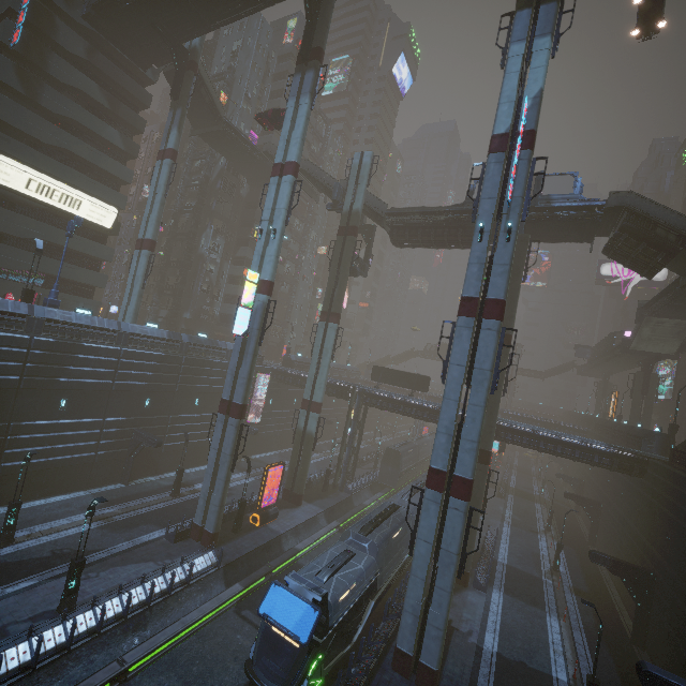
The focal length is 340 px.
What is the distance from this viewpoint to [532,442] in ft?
102

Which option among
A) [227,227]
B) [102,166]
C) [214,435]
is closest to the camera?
[214,435]

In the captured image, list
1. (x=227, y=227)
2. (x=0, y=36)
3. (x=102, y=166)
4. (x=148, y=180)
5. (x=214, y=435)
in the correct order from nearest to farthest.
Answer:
(x=214, y=435) < (x=0, y=36) < (x=102, y=166) < (x=227, y=227) < (x=148, y=180)

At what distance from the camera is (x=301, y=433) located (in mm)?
33969

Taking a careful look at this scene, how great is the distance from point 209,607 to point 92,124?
142 ft

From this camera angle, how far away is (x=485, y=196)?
721 inches

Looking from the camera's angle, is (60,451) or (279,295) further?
(279,295)

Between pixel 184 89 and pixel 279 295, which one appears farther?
pixel 279 295

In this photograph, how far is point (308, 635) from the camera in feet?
43.7

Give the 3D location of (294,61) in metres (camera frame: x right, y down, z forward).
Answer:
(-7.77, -44.81, 54.62)

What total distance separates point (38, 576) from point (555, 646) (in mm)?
30288

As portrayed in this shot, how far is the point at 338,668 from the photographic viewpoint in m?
17.7

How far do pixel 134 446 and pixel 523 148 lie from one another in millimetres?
35894

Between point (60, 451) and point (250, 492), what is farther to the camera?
point (250, 492)

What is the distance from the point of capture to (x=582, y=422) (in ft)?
208

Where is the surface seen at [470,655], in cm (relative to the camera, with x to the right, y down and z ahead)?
(707, 1739, 1909)

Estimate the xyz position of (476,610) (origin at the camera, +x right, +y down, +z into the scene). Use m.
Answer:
(8.98, 18.01, 23.09)

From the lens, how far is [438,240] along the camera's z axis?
33.6m

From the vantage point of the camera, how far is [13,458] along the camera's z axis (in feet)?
77.7

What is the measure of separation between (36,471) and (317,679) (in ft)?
79.3

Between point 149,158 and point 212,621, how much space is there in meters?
64.9

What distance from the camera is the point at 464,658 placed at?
18.8 metres

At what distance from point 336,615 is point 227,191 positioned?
50490 millimetres
